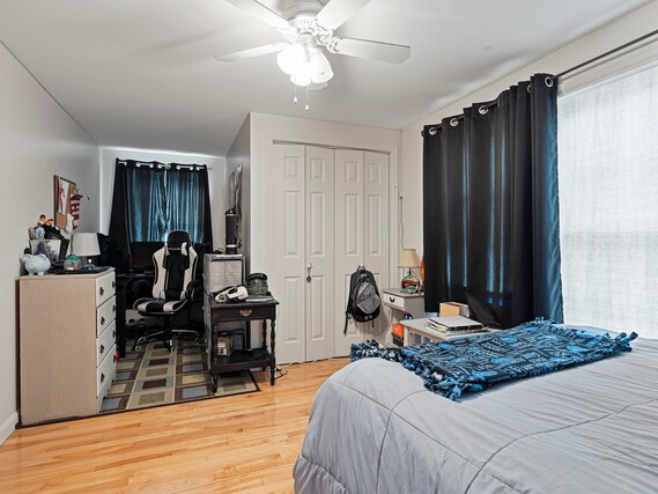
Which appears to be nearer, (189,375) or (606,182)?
(606,182)

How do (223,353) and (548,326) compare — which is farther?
(223,353)

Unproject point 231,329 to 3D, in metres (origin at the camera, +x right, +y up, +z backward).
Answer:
(-1.00, -0.85, -3.64)

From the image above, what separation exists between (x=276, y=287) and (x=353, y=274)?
0.86 m

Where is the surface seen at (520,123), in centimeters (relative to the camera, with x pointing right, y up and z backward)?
(134, 86, -249)

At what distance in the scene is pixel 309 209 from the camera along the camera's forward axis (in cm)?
382

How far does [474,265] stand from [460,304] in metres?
0.35

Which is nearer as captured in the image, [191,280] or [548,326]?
[548,326]

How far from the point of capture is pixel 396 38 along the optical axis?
7.48ft

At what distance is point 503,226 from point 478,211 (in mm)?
325

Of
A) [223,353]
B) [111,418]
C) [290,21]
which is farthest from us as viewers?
[223,353]

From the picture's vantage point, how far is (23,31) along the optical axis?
2180 millimetres

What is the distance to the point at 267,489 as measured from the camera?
71.5 inches

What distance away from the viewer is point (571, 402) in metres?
0.99

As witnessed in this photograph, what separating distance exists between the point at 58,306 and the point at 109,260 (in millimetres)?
2546

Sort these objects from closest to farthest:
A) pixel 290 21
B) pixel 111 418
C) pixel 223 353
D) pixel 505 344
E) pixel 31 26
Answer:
pixel 505 344 < pixel 290 21 < pixel 31 26 < pixel 111 418 < pixel 223 353

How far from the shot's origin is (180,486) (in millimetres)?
1835

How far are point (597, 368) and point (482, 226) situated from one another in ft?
5.85

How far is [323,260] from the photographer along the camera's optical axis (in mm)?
3888

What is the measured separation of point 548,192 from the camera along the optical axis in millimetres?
2349

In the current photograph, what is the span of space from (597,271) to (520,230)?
1.62 feet

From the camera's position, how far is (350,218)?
4.01 meters

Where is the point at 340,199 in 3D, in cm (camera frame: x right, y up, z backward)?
(13, 53, -396)
